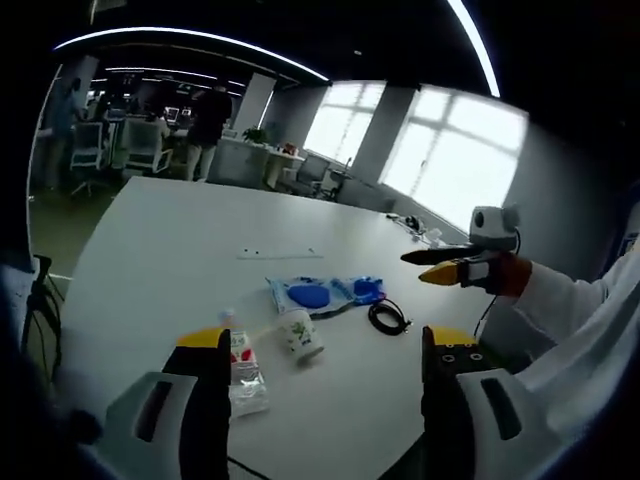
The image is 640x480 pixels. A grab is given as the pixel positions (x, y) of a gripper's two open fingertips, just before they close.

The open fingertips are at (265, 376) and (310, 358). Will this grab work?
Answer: No

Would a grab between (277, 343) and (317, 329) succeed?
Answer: Yes

